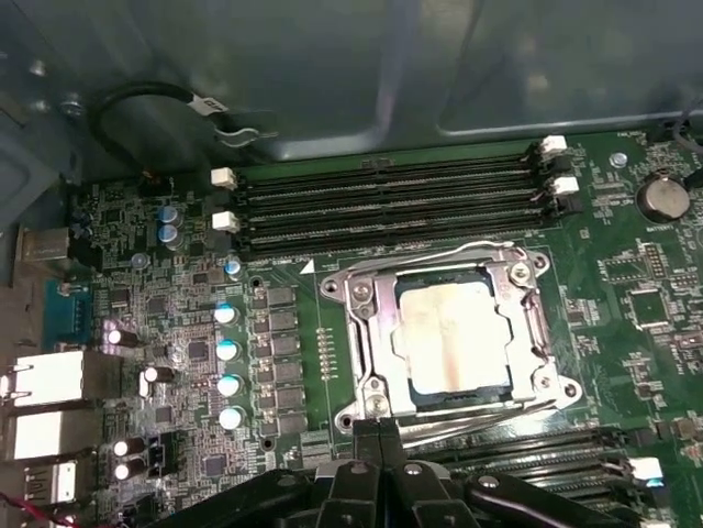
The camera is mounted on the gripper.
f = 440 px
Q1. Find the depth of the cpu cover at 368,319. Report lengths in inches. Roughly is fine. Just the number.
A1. 7

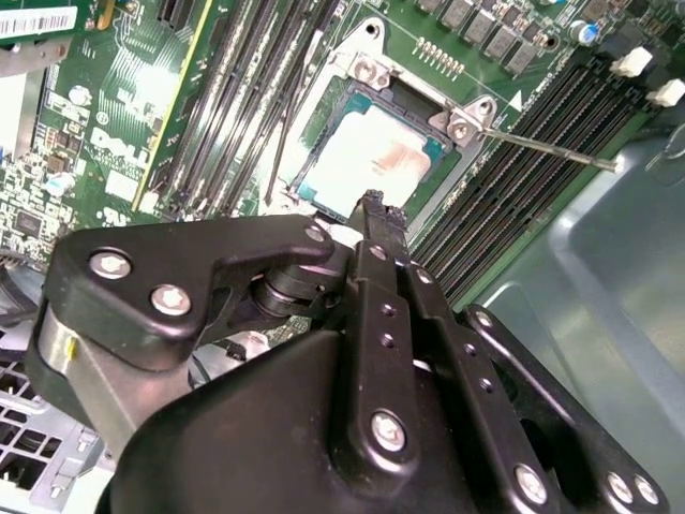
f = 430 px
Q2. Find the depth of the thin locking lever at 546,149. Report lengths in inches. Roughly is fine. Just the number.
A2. 5

